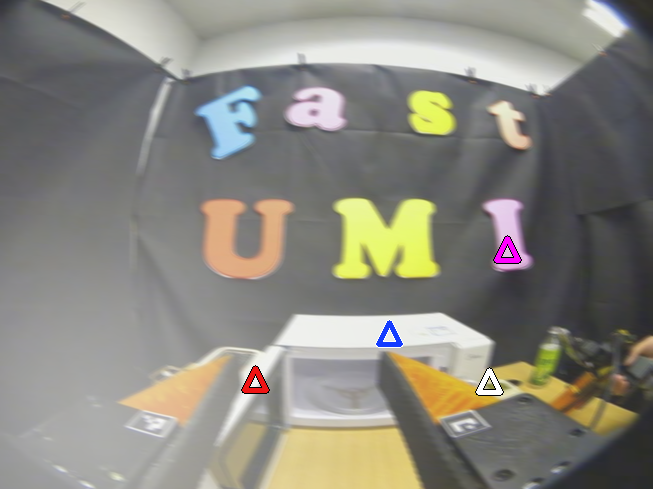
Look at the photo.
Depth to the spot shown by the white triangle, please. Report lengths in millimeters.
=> 594
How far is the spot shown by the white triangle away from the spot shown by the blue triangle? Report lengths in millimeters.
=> 437
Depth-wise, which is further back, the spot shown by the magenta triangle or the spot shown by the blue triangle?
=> spot shown by the magenta triangle
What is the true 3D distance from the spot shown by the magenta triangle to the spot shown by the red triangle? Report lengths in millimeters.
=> 915
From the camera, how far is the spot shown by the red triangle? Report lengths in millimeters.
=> 321
